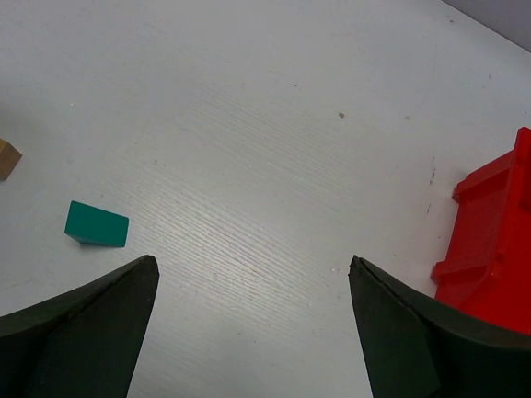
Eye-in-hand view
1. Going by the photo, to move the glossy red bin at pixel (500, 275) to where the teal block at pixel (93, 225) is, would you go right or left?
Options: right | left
left
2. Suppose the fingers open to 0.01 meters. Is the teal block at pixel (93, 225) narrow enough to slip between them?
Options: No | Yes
No
